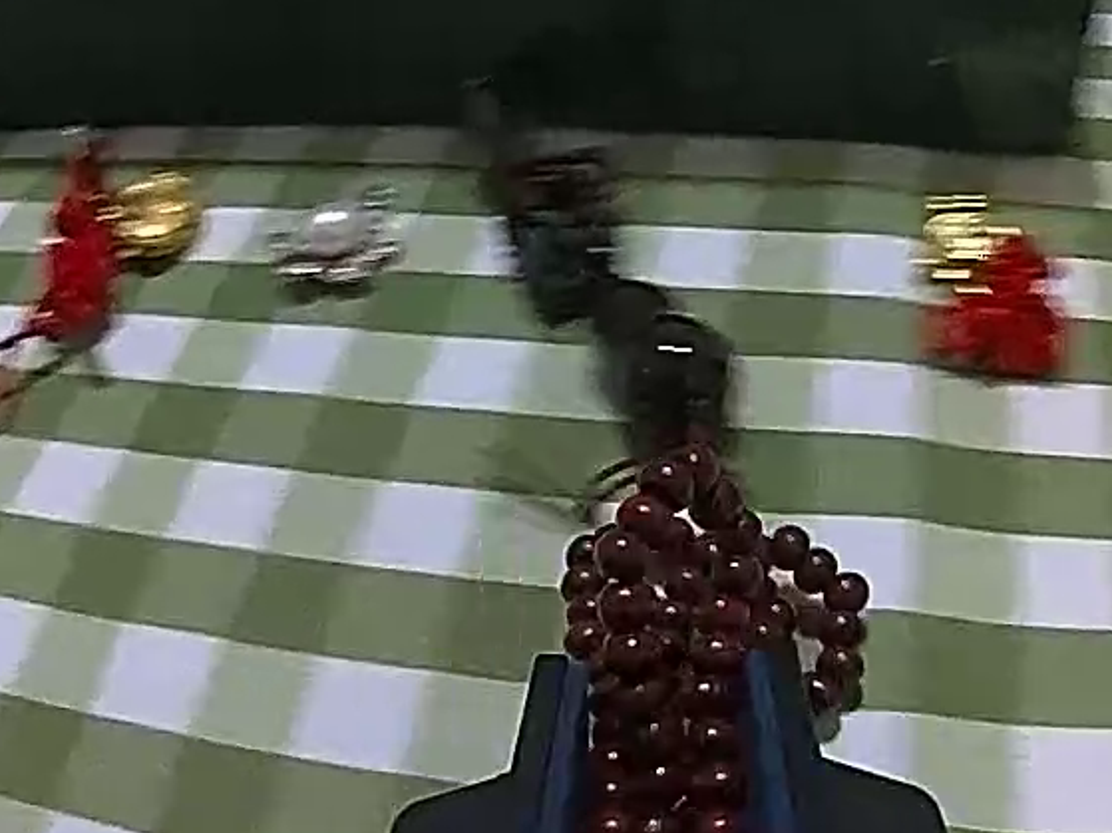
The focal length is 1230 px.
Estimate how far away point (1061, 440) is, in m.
0.168
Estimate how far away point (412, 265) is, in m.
0.199
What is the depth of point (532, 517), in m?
0.163
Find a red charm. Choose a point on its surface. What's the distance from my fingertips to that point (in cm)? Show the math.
Where the fingertips would meet: pixel (677, 726), depth ≈ 12.9 cm
Red charm: pixel (999, 327), depth ≈ 17.4 cm
Forward = object depth − fingertip depth = 17.4 − 12.9 = 4.5 cm
Right of the fingertips ≈ 4.7 cm
Down from the fingertips ≈ -4.6 cm
Total distance = √(forward² + right² + down²) = √(4.5² + 4.7² + (-4.6)²) = 8.0 cm
